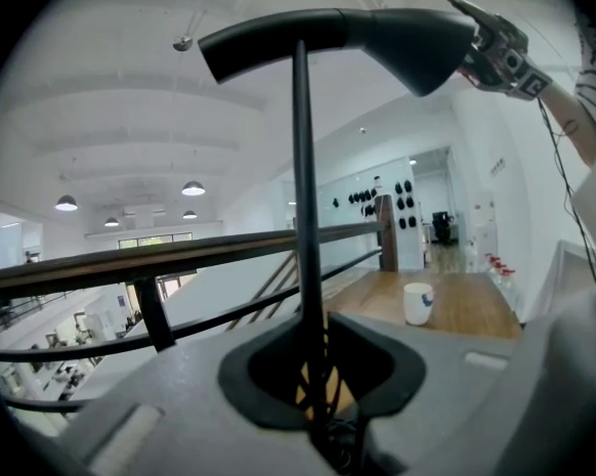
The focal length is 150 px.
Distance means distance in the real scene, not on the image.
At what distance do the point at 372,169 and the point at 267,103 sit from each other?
3112 millimetres

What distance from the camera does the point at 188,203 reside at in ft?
19.918

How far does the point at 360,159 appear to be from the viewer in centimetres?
374.3

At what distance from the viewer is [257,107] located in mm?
3014

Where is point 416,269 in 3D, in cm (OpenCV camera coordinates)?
(286.7, 78.2, 311.9)

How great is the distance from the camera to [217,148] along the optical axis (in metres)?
3.979

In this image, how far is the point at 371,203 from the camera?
382.8 centimetres

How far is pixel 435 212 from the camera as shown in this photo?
3.924 metres

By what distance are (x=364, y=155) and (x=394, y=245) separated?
3219 millimetres

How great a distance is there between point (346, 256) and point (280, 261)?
8.384 ft

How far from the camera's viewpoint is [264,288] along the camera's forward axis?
7.097 feet

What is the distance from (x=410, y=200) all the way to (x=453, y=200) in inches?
90.02

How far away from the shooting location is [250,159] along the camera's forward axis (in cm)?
409.7

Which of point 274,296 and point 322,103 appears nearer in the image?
point 274,296

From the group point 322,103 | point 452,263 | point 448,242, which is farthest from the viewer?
point 448,242

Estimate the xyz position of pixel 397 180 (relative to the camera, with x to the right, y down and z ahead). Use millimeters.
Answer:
(2383, -1401, 3165)

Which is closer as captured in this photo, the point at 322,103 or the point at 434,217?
the point at 322,103

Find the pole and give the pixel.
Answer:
(301,182)
